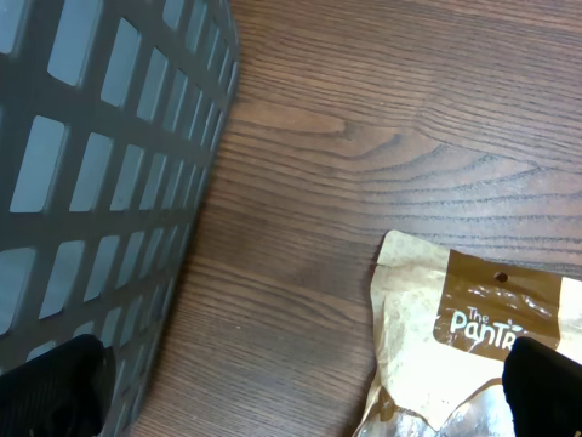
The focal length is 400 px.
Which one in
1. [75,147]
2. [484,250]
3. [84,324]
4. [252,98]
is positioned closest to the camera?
[75,147]

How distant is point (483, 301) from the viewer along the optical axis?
238mm

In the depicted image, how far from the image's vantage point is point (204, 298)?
294 mm

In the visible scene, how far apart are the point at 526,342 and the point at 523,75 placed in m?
0.23

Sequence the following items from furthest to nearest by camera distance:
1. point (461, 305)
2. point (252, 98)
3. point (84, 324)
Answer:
point (252, 98) > point (461, 305) > point (84, 324)

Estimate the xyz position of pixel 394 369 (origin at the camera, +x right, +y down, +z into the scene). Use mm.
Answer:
(63, 92, 239)

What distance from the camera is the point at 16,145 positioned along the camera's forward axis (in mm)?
101

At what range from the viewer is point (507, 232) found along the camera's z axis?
0.854 ft

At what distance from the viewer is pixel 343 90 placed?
27.7 centimetres

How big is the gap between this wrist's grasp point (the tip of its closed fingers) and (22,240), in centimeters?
8.5

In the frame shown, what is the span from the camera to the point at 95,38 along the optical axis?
0.12 meters

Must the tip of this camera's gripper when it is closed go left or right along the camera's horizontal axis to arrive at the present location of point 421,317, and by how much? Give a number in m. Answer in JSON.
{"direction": "right", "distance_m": 0.079}

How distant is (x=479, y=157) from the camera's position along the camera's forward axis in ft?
0.86

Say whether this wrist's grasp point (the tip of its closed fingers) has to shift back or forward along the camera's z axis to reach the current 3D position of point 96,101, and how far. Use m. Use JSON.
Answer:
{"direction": "forward", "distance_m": 0.031}

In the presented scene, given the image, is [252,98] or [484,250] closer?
[484,250]

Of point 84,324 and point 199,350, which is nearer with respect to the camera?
point 84,324

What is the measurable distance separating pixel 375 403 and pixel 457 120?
19.6cm

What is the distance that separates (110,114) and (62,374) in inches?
3.57

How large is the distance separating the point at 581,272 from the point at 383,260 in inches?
5.07

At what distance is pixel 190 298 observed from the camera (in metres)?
0.29

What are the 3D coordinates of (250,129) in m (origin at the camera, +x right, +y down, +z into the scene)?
(-0.029, -0.065, 0.288)

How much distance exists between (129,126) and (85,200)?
0.109 ft

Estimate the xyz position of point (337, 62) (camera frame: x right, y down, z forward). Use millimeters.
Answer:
(33, -110, 278)

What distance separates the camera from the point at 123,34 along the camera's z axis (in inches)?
5.06

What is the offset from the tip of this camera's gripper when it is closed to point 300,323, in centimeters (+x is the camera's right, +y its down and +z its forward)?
(0.6, 4.1, 18.8)

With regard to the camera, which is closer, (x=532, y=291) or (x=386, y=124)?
(x=532, y=291)

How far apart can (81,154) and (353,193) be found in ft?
0.61
